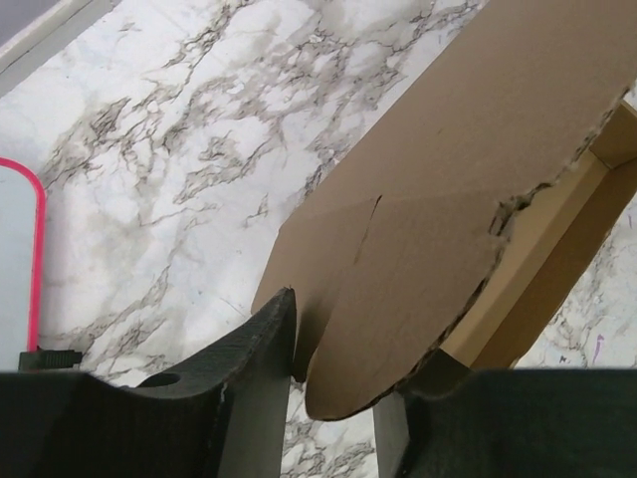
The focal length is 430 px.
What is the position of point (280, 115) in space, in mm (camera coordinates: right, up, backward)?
(-32, 107, -378)

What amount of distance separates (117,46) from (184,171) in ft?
0.422

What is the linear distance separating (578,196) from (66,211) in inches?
15.91

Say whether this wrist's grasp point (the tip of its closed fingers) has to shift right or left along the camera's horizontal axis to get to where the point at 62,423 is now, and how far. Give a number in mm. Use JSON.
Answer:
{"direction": "left", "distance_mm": 24}

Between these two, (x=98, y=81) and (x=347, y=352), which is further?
(x=98, y=81)

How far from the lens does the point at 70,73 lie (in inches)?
14.90

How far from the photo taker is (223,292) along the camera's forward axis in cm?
34.7

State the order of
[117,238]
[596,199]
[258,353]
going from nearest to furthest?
[258,353], [596,199], [117,238]

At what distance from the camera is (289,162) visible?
14.57 inches

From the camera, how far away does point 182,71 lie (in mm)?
383

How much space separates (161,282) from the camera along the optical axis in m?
0.347

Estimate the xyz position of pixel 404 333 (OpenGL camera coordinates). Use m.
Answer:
(0.016, -0.017, -0.078)

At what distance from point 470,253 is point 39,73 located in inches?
16.75

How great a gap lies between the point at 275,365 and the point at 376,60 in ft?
1.161

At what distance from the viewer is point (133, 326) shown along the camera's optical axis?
13.35 inches

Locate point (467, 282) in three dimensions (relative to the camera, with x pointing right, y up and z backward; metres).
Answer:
(0.024, -0.007, -0.067)

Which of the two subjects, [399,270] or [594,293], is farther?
[594,293]

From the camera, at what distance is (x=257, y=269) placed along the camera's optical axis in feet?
1.153

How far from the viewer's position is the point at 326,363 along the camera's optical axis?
105mm

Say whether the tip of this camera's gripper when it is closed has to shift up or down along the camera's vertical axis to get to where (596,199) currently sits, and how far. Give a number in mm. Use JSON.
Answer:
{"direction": "up", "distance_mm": 51}

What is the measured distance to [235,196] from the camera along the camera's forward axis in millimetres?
362

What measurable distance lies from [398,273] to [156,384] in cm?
5.1

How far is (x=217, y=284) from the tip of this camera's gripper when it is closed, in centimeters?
21.6

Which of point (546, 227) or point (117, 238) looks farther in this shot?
point (117, 238)

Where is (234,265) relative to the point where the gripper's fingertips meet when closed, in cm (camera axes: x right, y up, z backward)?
(-7.1, -0.1, -20.2)

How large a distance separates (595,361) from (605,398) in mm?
391

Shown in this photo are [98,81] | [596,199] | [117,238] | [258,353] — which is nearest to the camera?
[258,353]
